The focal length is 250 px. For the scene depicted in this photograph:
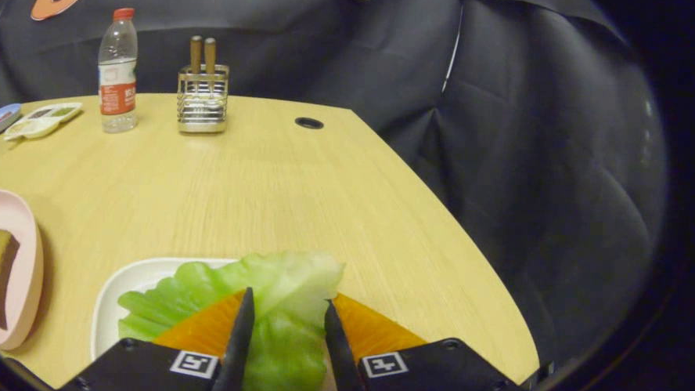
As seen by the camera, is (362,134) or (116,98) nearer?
(116,98)

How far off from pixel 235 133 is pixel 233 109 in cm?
13.1

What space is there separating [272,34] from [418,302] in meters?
0.728

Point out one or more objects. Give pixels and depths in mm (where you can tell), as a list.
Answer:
- leafy greens (282, 287)
- white tray (118, 287): 106 mm
- water bottle (117, 73)
- wire utensil holder (203, 101)
- pink plate (23, 222)

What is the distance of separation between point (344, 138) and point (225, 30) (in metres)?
0.480

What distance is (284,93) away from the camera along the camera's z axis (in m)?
0.660

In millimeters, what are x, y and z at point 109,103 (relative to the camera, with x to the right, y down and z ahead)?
(-334, -154, 214)

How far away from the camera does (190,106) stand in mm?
297

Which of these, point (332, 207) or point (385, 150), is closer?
point (332, 207)

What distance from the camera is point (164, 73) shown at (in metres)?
0.466

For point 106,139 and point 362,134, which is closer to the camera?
point 106,139

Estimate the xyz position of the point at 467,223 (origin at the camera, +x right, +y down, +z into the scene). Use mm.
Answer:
(385, 103, 728)

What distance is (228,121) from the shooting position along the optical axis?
0.381 meters

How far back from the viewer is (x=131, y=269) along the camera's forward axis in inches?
4.76

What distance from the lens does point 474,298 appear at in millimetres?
219

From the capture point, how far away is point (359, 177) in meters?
0.347

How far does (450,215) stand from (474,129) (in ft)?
1.588

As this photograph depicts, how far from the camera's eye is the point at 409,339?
0.294 ft
